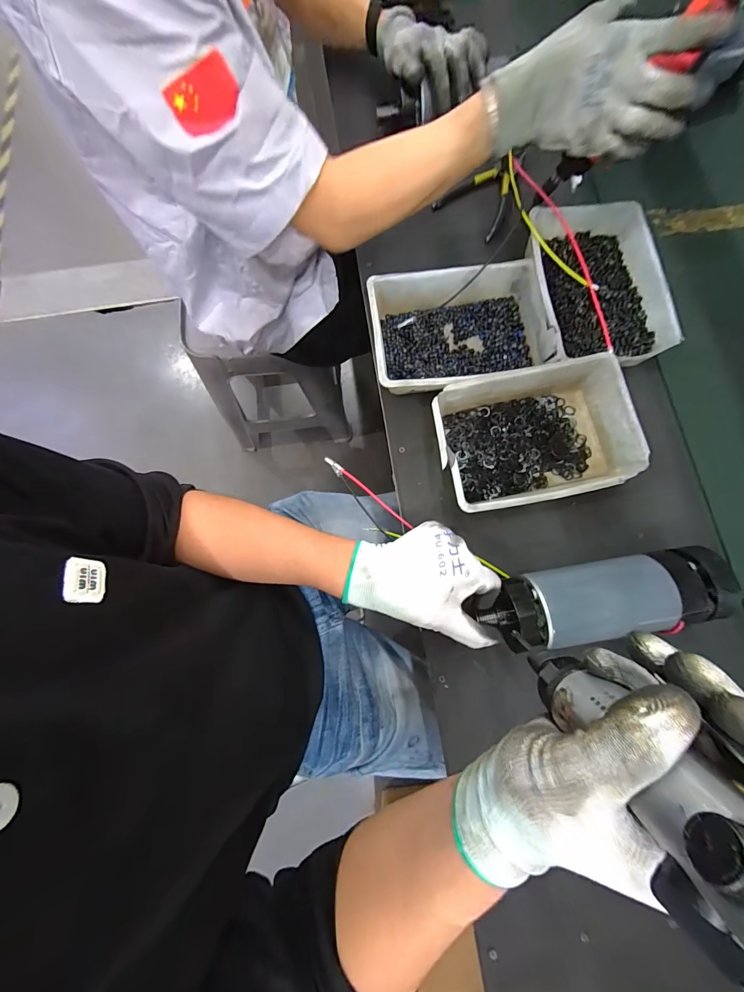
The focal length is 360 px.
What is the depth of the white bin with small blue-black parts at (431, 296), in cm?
42.8
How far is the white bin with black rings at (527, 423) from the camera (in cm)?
39.9
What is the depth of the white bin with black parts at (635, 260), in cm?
44.3
